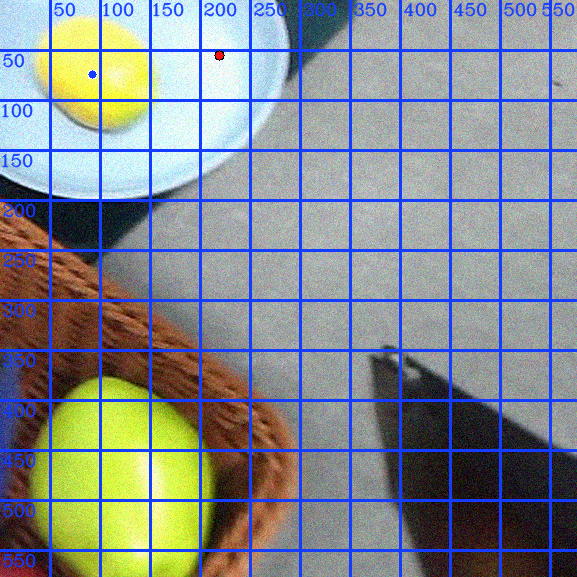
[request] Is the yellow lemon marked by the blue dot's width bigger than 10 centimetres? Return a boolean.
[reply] False
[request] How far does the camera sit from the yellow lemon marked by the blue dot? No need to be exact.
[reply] About 43 centimetres
